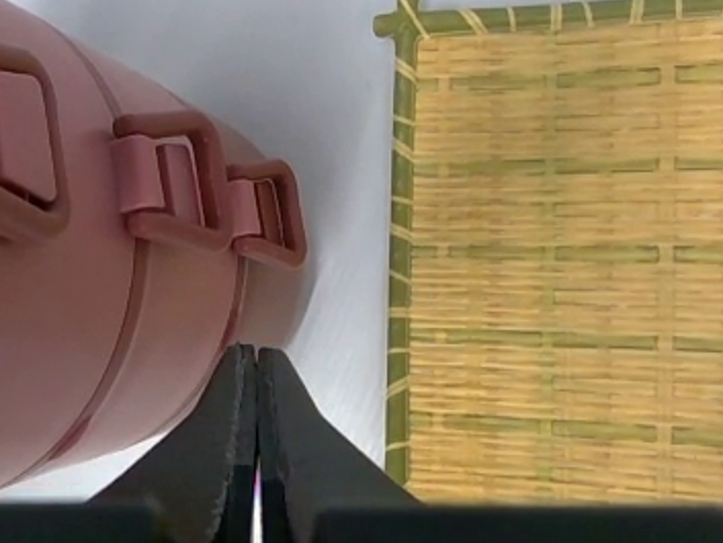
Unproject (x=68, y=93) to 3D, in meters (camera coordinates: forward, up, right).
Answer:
(0.166, 0.038, -0.063)

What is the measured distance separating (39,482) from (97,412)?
0.21 meters

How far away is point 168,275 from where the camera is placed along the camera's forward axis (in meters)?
0.21

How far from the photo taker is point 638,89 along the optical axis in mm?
322

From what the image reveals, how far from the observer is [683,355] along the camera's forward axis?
0.32 metres

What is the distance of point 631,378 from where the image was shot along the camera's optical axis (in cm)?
31.9

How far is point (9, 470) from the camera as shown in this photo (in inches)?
7.08

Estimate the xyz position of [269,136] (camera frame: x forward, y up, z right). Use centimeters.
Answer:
(36.2, 6.1, -4.2)

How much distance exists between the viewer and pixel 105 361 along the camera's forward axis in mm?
192

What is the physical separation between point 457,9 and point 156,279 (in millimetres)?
204

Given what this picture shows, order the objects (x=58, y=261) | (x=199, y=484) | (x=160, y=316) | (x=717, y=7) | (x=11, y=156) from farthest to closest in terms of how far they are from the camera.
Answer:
(x=717, y=7) → (x=160, y=316) → (x=58, y=261) → (x=11, y=156) → (x=199, y=484)

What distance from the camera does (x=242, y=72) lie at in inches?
14.43

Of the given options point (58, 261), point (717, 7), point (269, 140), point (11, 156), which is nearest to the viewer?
point (11, 156)

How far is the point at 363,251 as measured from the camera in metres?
0.35

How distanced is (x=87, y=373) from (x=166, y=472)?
0.11m

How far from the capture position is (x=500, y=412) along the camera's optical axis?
12.90 inches

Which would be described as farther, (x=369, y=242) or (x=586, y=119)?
(x=369, y=242)

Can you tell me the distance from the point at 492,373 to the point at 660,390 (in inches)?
2.42

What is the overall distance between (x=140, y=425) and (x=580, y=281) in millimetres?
179

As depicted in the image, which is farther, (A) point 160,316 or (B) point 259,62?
(B) point 259,62

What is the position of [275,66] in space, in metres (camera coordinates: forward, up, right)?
(0.363, 0.093, -0.040)

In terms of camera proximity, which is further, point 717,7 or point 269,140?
point 269,140
